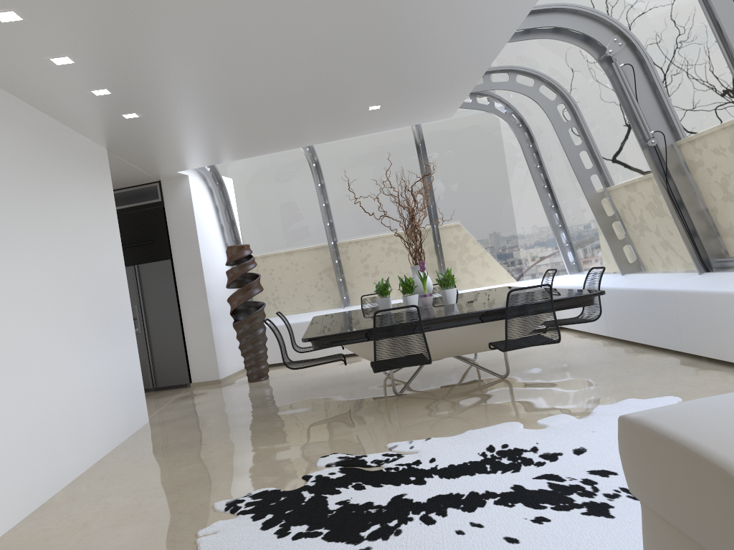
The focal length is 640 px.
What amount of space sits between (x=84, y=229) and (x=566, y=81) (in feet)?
17.0

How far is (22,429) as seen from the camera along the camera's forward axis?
413cm

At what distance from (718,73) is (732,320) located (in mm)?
1896

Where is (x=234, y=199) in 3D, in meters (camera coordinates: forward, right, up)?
(9.66, -2.02, 1.15)

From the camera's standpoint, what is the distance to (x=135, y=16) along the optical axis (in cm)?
375

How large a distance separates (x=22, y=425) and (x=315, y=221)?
5927 millimetres

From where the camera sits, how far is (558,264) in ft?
30.5

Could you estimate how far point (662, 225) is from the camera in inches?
254

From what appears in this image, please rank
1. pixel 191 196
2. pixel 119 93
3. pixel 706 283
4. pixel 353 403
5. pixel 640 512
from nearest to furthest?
pixel 640 512
pixel 119 93
pixel 706 283
pixel 353 403
pixel 191 196

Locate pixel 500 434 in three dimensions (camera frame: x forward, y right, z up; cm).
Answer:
(417, 88, -105)

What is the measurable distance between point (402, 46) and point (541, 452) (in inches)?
125

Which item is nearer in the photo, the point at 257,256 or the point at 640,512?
the point at 640,512

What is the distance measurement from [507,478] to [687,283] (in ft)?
10.8

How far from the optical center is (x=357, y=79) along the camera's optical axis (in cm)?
561

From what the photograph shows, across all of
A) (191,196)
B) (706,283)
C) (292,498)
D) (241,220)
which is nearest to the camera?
(292,498)

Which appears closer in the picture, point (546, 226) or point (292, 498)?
point (292, 498)

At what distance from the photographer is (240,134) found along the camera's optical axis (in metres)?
6.93

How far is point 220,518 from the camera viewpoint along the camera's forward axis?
11.3ft

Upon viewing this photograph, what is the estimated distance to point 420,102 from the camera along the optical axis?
6.74 metres

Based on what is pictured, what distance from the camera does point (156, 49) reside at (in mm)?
4280

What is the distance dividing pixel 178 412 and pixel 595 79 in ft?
18.6

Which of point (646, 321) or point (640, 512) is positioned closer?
point (640, 512)

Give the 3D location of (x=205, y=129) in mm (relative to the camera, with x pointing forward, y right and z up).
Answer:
(6496, -1652, 1491)
